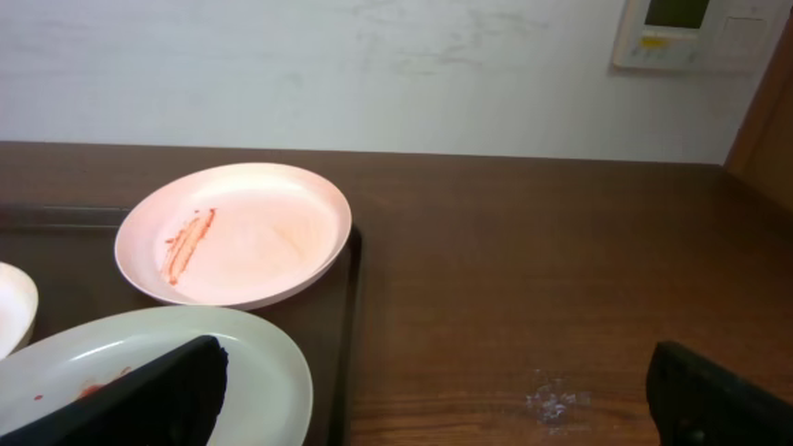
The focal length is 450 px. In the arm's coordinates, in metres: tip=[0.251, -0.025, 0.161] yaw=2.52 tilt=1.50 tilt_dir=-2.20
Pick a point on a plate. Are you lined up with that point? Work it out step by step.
Plate: pixel (233, 238)
Going straight down, the gripper lands: below the picture
Offset right in the picture ≈ -0.169 m
Offset up in the picture ≈ 0.262 m
Picture right, in the arm's axes = (cos(yaw), sin(yaw)) = (cos(2.52), sin(2.52)) = (-0.813, 0.582)
Picture up, in the arm's axes = (-sin(yaw), cos(yaw)) = (-0.582, -0.813)
Move = offset right · picture right + offset up · picture up = -0.169 · (-0.813, 0.582) + 0.262 · (-0.582, -0.813) = (-0.015, -0.311) m
Target = tip + move = (0.251, -0.025) + (-0.015, -0.311) = (0.236, -0.336) m
Length of the move = √((-0.015)² + (-0.311)²) = 0.311 m
Lined up (within 0.02 m)? 0.311 ≥ 0.02, so no
